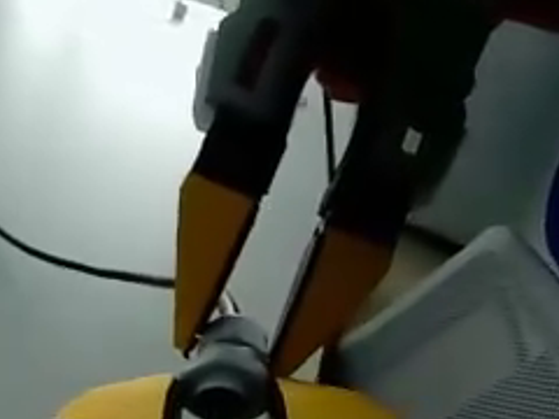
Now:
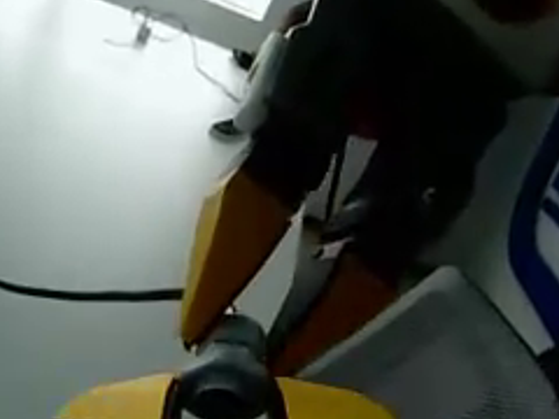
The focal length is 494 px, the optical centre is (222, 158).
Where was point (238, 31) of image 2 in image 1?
hidden
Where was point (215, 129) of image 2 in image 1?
hidden
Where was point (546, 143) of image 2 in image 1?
out of view
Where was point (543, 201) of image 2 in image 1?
out of view
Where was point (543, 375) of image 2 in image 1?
out of view
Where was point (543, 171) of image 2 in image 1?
out of view
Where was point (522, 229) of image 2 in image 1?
out of view
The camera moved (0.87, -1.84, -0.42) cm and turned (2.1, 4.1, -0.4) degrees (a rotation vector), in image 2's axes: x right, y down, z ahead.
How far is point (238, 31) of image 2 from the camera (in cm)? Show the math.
In image 1: hidden, so can't triangulate
Estimated depth ≈ 241.1 cm
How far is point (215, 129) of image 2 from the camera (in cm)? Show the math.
In image 1: hidden, so can't triangulate
Estimated depth ≈ 93.8 cm
